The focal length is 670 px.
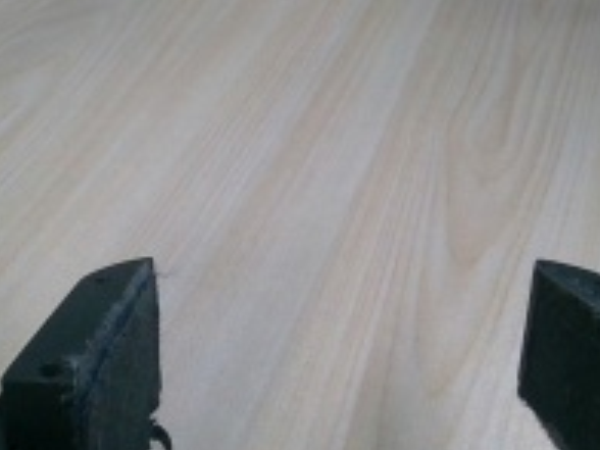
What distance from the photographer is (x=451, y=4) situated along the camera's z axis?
290 mm

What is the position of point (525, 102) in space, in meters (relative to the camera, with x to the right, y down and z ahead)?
(0.081, -0.044, 0.244)

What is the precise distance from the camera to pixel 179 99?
0.240 m

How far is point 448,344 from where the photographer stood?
0.172 m

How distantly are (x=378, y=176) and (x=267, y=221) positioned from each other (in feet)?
0.132

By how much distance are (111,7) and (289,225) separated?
0.144m

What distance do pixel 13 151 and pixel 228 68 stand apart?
0.083 m

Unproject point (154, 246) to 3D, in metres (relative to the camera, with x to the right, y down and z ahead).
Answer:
(-0.042, 0.006, 0.192)

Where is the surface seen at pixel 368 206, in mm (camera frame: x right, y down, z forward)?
(21, -5, 206)

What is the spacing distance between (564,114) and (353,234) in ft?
0.320

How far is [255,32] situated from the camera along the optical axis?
0.889 ft

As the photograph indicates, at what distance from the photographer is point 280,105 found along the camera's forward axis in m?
0.239

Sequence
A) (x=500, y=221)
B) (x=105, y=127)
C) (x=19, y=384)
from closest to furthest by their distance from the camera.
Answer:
(x=19, y=384) → (x=500, y=221) → (x=105, y=127)

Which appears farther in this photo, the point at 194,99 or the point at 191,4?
the point at 191,4

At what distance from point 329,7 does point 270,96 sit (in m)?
0.066

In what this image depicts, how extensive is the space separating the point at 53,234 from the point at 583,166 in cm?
16.9

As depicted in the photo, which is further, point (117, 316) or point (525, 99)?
point (525, 99)

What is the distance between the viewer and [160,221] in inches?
7.85

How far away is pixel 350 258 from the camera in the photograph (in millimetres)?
191

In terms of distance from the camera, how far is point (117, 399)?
0.263 ft

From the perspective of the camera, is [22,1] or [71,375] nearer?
[71,375]

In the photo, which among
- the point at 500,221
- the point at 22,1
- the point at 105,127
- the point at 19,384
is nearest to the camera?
the point at 19,384

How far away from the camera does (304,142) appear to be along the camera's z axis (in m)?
0.226
